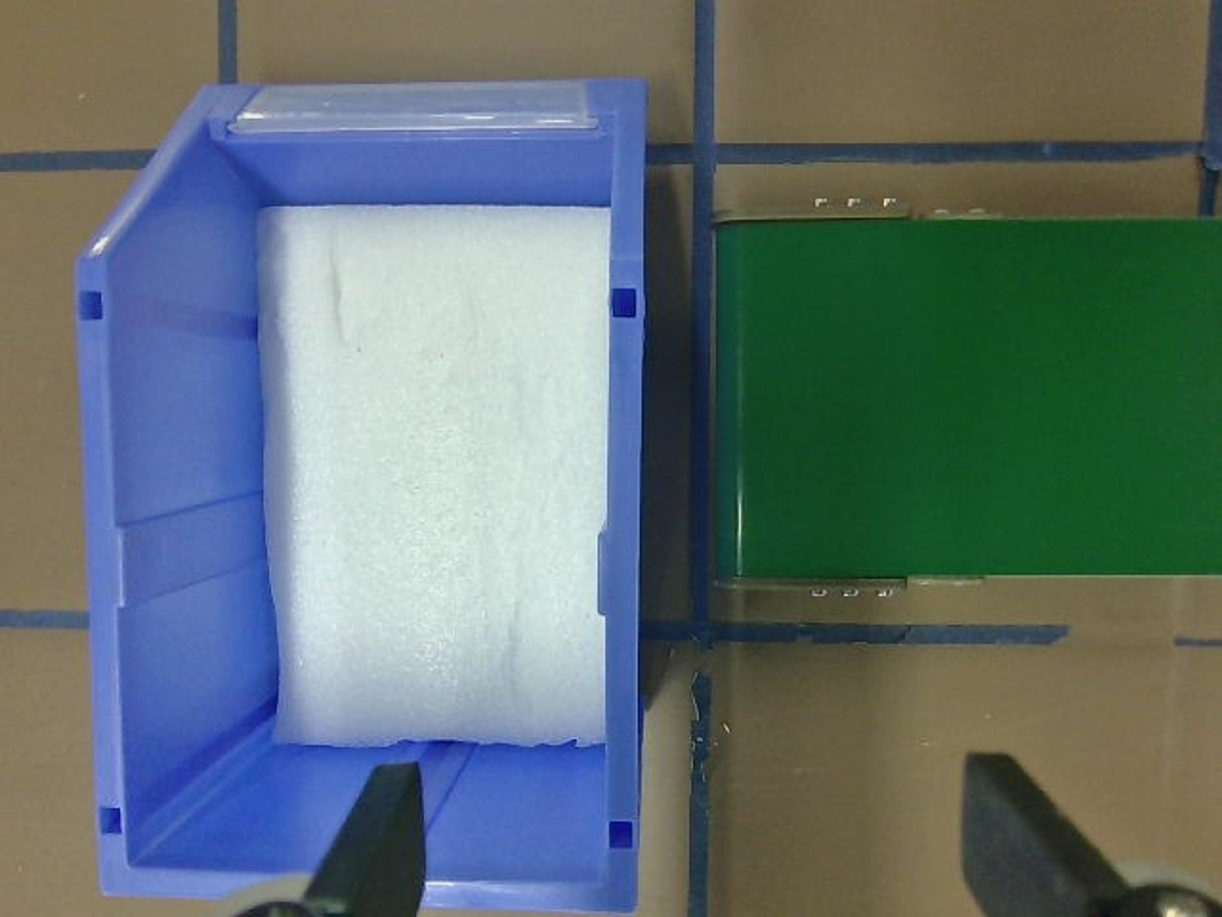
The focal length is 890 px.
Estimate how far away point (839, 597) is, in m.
0.448
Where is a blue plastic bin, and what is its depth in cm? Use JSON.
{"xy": [210, 810], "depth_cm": 37.2}
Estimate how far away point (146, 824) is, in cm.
34.1
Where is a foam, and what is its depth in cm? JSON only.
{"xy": [434, 335], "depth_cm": 41.8}
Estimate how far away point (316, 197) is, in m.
0.416
